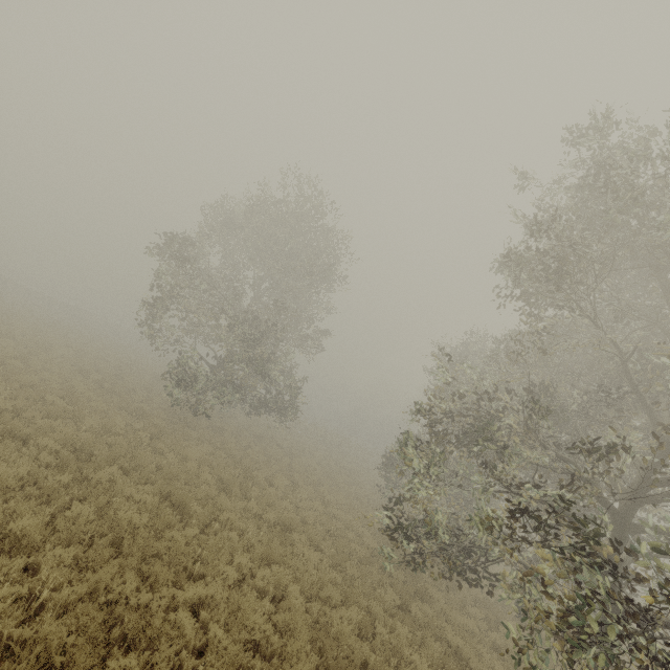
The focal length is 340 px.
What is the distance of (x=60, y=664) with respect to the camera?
421 centimetres

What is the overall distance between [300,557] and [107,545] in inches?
213

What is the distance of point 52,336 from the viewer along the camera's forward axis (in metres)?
24.7

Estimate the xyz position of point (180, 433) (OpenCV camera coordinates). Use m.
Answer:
(-7.23, 4.64, 15.70)

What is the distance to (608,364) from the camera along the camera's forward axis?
1156 cm

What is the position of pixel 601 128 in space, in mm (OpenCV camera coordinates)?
(6971, -5410, 8766)

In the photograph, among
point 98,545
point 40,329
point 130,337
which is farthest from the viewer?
point 130,337

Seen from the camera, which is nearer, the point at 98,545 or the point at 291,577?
the point at 98,545

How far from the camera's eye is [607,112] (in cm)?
891

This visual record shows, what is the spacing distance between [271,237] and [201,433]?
463 inches

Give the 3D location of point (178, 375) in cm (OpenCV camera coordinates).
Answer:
(-892, 230, 1909)

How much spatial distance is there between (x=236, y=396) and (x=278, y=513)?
33.4ft

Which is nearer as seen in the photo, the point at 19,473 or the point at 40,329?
the point at 19,473

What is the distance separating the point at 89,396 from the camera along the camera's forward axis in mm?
15742

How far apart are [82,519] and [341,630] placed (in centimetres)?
585

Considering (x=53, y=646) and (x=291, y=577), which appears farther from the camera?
(x=291, y=577)

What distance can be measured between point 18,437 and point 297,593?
9.05 meters

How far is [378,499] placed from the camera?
22453 mm

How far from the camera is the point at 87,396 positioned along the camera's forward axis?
15.1m

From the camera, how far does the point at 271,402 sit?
22250mm

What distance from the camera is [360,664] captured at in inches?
279

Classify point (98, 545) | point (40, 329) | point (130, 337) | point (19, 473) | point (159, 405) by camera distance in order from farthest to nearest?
point (130, 337), point (40, 329), point (159, 405), point (19, 473), point (98, 545)
